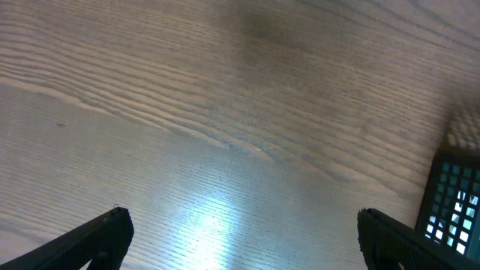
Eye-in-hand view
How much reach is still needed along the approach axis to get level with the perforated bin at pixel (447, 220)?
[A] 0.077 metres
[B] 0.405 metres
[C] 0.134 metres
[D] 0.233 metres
[C] 0.134 metres
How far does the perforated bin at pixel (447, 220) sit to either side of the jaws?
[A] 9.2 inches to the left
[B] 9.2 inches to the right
[B] 9.2 inches to the right
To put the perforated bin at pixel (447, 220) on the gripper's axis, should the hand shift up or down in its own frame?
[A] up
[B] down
[B] down
